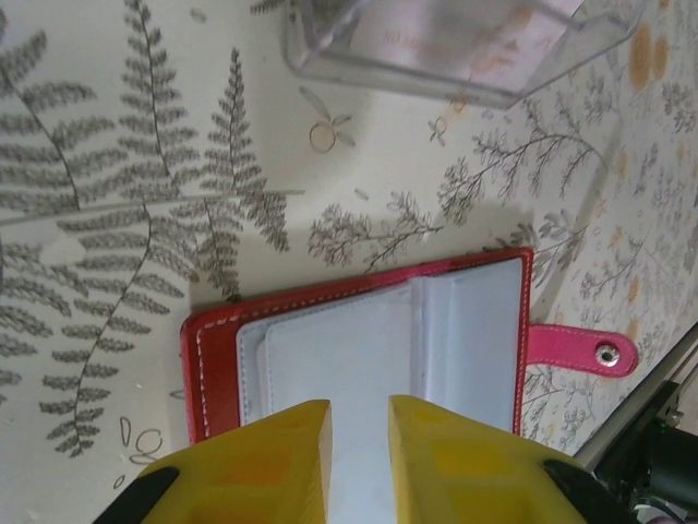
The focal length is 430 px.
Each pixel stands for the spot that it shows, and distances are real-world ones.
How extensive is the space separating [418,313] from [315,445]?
8.1 cm

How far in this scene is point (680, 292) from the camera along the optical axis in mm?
425

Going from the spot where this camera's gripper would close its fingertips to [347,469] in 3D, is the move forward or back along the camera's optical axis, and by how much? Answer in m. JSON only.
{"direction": "forward", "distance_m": 0.037}

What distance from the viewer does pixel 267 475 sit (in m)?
0.07

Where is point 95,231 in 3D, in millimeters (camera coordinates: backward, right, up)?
(-85, -52, 6)

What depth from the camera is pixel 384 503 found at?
5.72 inches

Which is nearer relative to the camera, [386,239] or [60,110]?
[60,110]

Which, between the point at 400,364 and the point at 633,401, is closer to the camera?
the point at 400,364

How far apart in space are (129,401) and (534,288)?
0.19 meters

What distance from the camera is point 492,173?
0.17 metres

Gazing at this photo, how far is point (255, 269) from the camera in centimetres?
11.0

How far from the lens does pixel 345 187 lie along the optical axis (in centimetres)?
12.5

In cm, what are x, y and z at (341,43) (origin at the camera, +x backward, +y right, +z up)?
(-11.0, -0.3, 5.7)

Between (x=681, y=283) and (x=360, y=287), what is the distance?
43.6 centimetres

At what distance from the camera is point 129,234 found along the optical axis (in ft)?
0.29

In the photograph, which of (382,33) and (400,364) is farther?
(400,364)

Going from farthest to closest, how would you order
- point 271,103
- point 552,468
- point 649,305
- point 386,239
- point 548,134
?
point 649,305
point 548,134
point 386,239
point 271,103
point 552,468

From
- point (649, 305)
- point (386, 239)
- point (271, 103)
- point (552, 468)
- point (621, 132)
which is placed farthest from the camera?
point (649, 305)

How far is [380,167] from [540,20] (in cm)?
7.2

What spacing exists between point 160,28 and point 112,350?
0.07 meters

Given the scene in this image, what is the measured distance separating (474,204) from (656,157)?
0.23 meters

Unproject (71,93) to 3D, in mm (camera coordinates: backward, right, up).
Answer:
(-79, -53, 32)

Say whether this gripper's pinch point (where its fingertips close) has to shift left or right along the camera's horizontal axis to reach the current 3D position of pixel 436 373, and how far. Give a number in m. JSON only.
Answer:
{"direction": "right", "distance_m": 0.029}

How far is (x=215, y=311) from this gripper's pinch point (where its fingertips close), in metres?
0.04

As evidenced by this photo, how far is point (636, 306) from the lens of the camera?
1.092 ft

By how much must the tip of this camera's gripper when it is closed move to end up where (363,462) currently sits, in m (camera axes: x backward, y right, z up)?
(-0.042, 0.002, -0.029)

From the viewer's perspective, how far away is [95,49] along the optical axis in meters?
0.08
